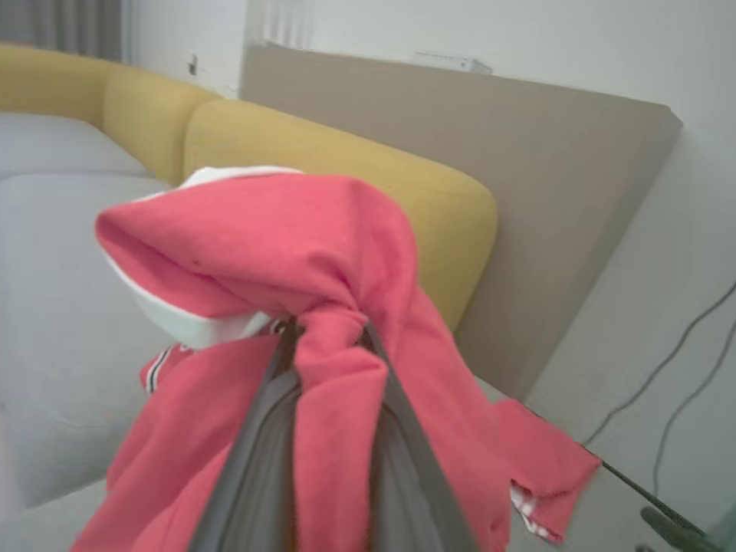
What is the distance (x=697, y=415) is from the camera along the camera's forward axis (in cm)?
89.6

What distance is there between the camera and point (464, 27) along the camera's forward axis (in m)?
1.17

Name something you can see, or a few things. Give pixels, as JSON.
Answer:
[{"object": "garment", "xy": [297, 253]}]

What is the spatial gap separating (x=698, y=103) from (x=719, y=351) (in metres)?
0.53

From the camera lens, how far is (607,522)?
478 millimetres

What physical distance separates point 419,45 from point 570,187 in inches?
30.68

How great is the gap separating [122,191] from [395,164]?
2.819 ft

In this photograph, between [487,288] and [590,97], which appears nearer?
[590,97]

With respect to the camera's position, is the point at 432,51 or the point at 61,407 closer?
the point at 61,407

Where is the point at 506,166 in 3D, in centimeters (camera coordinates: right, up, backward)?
(30.9, 24.6, -89.1)

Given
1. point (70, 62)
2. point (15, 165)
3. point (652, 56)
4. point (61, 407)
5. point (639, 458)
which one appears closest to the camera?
point (61, 407)

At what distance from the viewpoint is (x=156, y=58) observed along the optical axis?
2.27m

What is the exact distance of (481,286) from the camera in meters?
0.97

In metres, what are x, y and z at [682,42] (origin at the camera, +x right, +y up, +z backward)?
(0.667, 0.496, -0.846)

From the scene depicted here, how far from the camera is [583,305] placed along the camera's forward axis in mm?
1026

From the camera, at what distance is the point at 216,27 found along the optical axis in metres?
1.74

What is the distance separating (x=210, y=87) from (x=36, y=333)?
67.05 inches

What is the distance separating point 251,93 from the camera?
1.57 metres
